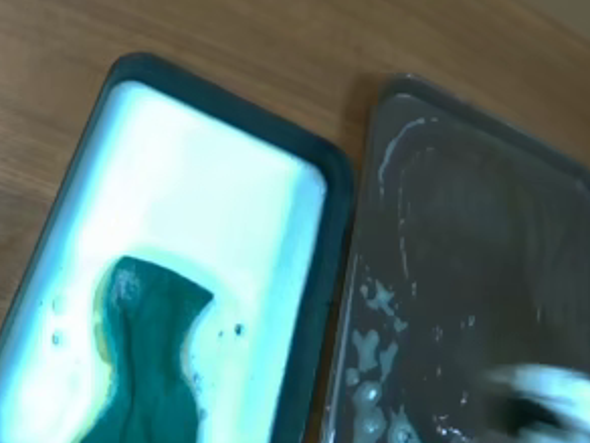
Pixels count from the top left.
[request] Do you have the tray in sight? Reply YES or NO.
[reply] YES
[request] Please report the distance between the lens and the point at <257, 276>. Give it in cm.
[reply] roughly 44.8 centimeters
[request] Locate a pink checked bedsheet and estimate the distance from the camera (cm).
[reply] This photo doesn't show any pink checked bedsheet.
